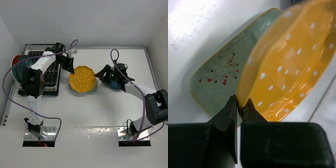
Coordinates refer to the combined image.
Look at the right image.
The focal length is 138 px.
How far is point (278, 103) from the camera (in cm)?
20.0
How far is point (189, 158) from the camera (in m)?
0.031
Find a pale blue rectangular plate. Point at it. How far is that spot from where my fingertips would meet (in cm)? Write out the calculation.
Where the fingertips would meet: at (243, 101), depth ≈ 14.9 cm
Pale blue rectangular plate: at (220, 77), depth ≈ 22.5 cm
Forward = object depth - fingertip depth = 22.5 - 14.9 = 7.6 cm
Right of the fingertips ≈ -4.0 cm
Down from the fingertips ≈ -2.9 cm
Straight-line distance = √(forward² + right² + down²) = √(7.6² + (-4.0)² + (-2.9)²) = 9.1 cm
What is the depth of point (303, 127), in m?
0.034
